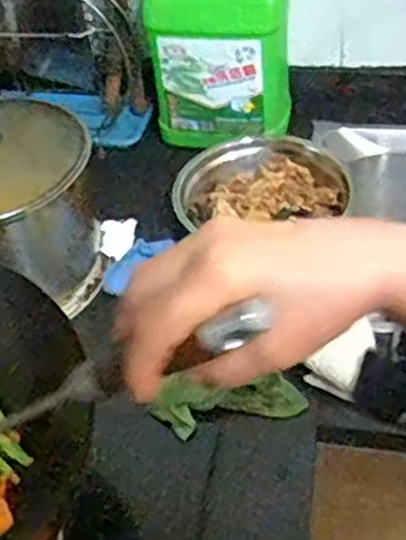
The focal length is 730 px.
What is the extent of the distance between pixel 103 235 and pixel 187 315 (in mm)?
584

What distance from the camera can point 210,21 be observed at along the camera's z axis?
0.91 meters

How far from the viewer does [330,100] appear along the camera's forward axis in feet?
3.59

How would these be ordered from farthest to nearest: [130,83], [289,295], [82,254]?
[130,83], [82,254], [289,295]

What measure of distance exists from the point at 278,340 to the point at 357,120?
2.785 feet

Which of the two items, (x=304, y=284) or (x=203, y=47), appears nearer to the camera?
(x=304, y=284)

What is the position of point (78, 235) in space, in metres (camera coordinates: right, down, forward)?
(-0.145, -0.042, 0.867)

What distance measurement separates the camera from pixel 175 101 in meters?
0.99

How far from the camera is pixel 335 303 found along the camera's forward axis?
0.34m

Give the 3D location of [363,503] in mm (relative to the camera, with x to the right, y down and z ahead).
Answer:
(199, 286, 945)

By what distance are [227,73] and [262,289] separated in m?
0.67

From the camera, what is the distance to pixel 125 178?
40.81 inches

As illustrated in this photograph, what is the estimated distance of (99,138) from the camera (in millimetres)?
1049

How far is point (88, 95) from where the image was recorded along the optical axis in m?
1.11

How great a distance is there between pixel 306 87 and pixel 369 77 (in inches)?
3.79

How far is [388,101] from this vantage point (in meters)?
1.08

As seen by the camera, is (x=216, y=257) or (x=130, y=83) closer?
(x=216, y=257)

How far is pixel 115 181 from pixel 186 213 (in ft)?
0.60

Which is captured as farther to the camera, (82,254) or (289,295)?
(82,254)

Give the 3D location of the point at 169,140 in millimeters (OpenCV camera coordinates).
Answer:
(-49, -188, 1050)

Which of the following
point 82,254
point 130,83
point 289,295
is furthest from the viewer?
point 130,83

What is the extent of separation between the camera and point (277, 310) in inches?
13.06

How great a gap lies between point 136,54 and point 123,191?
0.642ft
